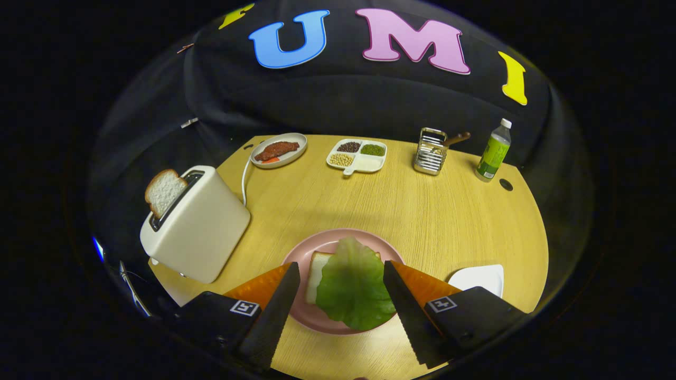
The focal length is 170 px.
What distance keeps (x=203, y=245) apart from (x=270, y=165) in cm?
33.8

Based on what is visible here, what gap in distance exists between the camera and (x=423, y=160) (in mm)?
408

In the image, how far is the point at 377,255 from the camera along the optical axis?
249 millimetres

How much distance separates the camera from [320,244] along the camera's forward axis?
0.280 m

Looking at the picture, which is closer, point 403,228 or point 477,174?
point 403,228

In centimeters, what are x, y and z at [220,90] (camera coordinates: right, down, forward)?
(-61.6, -61.5, 53.0)

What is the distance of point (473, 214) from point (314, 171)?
0.428 meters

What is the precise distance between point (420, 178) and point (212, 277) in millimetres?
545

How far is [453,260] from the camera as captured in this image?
244mm

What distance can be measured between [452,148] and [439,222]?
443 mm

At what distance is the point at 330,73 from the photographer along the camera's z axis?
44.7cm

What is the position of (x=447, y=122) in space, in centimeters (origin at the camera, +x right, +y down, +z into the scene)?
(37.8, -31.0, 48.7)

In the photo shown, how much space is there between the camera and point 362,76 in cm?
43.8

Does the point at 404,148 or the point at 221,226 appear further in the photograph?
the point at 404,148

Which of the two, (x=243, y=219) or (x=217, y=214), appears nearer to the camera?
(x=217, y=214)

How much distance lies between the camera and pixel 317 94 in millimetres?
529

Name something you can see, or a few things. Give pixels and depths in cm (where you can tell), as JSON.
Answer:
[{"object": "pink plate", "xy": [311, 316], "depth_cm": 19.2}, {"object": "leafy greens", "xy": [353, 285]}, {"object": "bread", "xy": [318, 274]}, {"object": "toaster", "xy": [197, 224], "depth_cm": 20.7}]

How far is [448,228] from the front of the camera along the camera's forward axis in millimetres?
296
